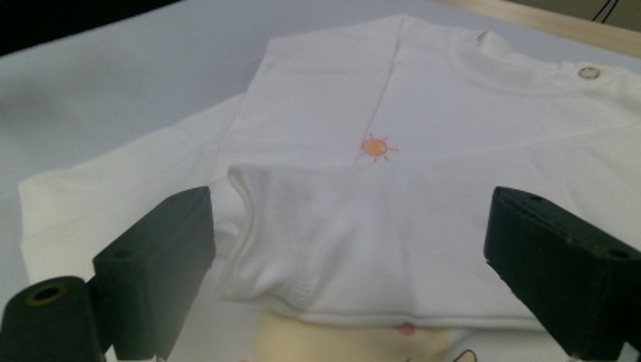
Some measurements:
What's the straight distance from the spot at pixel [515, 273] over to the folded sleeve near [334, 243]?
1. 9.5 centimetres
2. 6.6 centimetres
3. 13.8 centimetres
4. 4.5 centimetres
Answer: 1
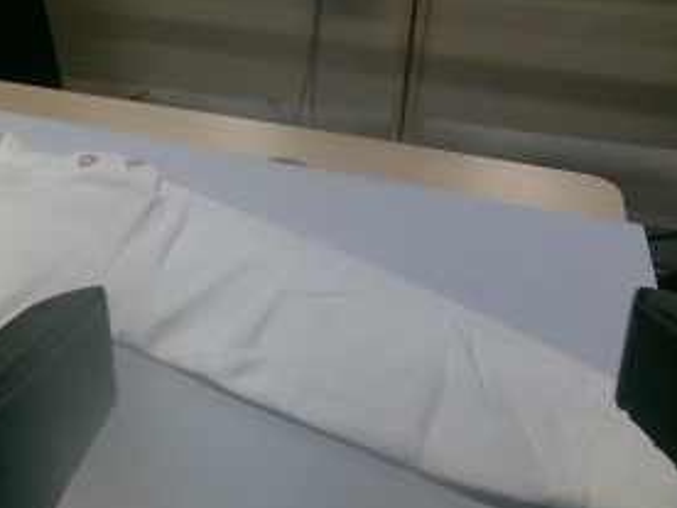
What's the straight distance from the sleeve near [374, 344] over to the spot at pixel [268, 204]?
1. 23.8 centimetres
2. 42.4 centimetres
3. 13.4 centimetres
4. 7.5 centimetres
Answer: 3
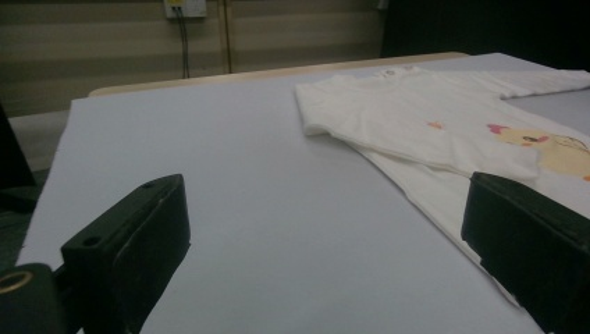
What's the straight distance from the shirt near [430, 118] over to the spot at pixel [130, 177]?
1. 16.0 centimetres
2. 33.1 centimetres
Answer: 2
